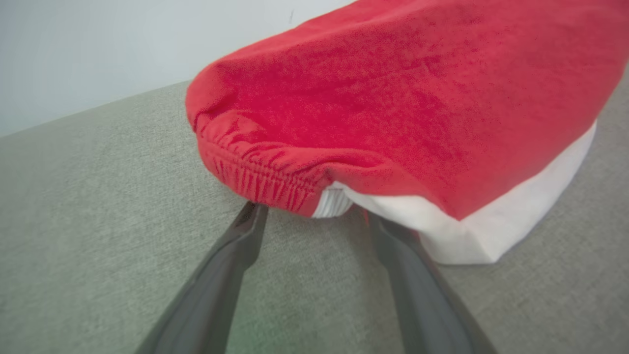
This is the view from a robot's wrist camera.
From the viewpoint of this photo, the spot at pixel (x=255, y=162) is 83 millimetres away.
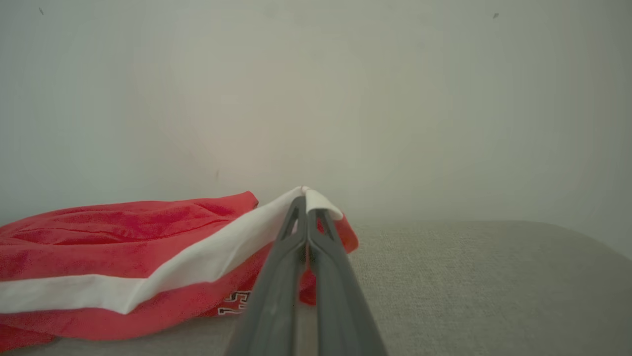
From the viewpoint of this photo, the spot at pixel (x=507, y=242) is 232 millimetres away.
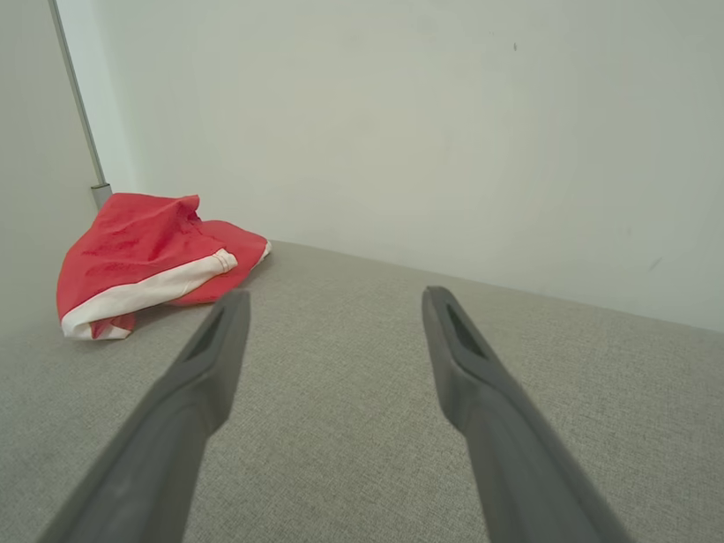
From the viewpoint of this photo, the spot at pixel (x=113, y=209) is 473 millimetres away.
